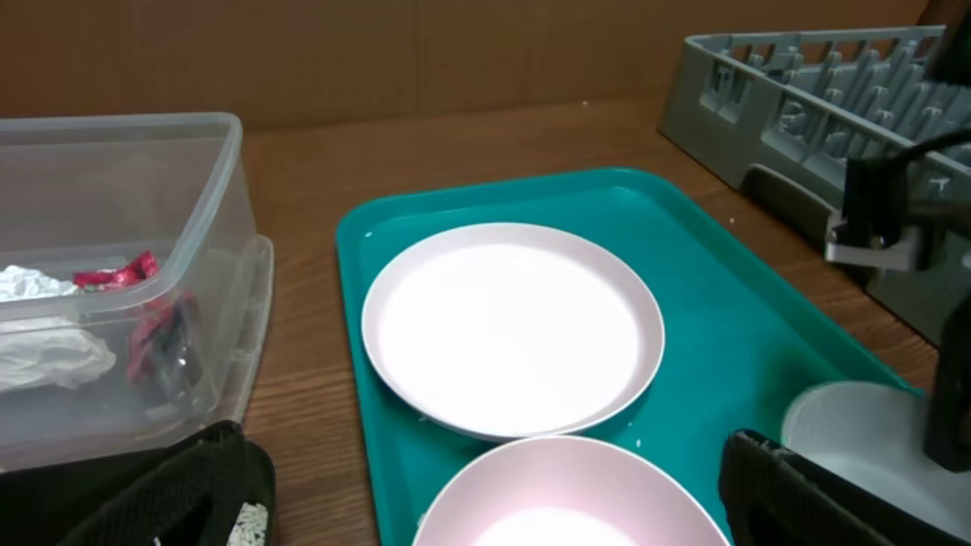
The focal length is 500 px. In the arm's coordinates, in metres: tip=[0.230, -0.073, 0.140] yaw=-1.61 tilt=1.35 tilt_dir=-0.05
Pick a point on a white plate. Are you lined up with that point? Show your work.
White plate: pixel (509, 328)
Where the gripper would land if lowered vertically: below the image
Gap right in the image ≈ 0.022 m
Gap up in the image ≈ 0.174 m
Image right, in the arm's axes = (cos(yaw), sin(yaw)) = (cos(-1.61), sin(-1.61)) = (-0.039, -0.999)
Image up, in the arm's axes = (-sin(yaw), cos(yaw)) = (0.999, -0.039)
Move = gap right × image right + gap up × image up = 0.022 × (-0.039, -0.999) + 0.174 × (0.999, -0.039) = (0.173, -0.029) m
Target = tip + move = (0.230, -0.073) + (0.173, -0.029) = (0.403, -0.102) m
Length of the move = √(0.173² + (-0.029)²) = 0.175 m
Lined up (within 0.02 m)? 0.175 ≥ 0.02, so no
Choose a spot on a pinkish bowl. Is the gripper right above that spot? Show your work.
Pinkish bowl: pixel (577, 493)
Where the gripper would land if lowered vertically: below the image
Gap right in the image ≈ 0.046 m
Gap up in the image ≈ 0.054 m
Image right, in the arm's axes = (cos(yaw), sin(yaw)) = (cos(-1.61), sin(-1.61)) = (-0.039, -0.999)
Image up, in the arm's axes = (-sin(yaw), cos(yaw)) = (0.999, -0.039)
Move = gap right × image right + gap up × image up = 0.046 × (-0.039, -0.999) + 0.054 × (0.999, -0.039) = (0.052, -0.048) m
Target = tip + move = (0.230, -0.073) + (0.052, -0.048) = (0.282, -0.121) m
Length of the move = √(0.052² + (-0.048)²) = 0.071 m
Lined up (within 0.02 m)? 0.071 ≥ 0.02, so no
